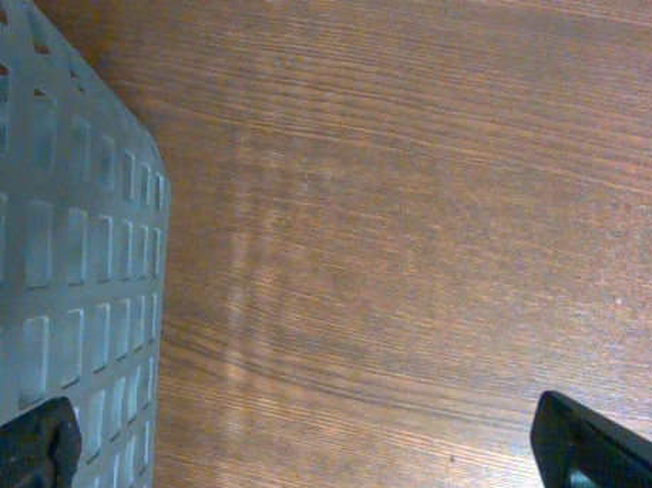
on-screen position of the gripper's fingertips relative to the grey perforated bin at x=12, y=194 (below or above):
below
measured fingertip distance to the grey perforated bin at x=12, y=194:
11 cm
